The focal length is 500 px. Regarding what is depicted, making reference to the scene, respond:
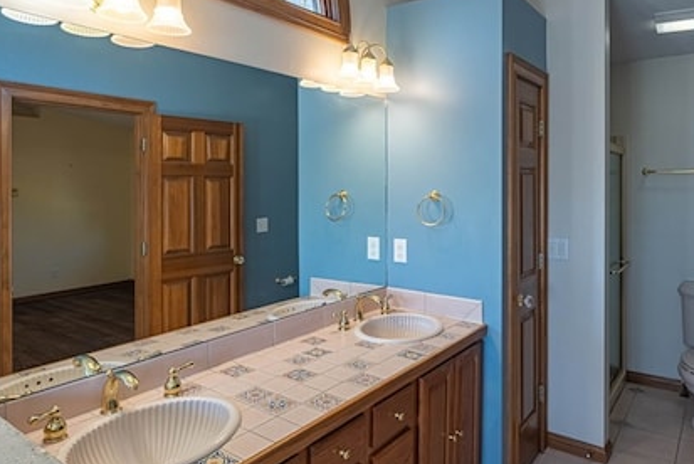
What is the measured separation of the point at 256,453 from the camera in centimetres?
130

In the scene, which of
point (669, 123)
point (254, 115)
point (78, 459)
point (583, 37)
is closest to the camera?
point (78, 459)

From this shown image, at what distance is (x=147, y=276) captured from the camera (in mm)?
1714

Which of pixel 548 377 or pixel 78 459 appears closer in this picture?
pixel 78 459

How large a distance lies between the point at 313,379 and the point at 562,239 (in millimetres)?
1729

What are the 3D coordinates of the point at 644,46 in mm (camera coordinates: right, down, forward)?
(2094, -1308, 3317)

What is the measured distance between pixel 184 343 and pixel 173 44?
3.32 feet

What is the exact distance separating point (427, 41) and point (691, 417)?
293 cm

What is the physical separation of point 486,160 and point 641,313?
235 centimetres

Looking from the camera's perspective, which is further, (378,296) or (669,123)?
(669,123)

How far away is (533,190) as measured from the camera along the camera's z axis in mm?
2642

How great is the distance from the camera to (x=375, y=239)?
2.64 meters

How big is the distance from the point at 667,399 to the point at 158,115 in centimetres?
378

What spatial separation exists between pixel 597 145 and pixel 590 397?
1370 millimetres

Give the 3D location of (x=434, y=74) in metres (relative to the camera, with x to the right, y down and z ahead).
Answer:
(0.44, -0.80, 2.44)

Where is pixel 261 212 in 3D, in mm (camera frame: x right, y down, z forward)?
(-348, -87, 2069)

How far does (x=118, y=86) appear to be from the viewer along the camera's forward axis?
155 centimetres

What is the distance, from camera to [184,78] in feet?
5.62

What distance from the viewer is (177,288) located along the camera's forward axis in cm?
179

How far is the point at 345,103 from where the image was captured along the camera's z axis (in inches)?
96.5

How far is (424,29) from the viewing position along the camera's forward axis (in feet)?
8.04

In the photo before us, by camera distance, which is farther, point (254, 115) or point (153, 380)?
point (254, 115)

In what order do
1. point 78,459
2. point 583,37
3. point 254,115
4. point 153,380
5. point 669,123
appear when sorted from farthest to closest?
point 669,123, point 583,37, point 254,115, point 153,380, point 78,459
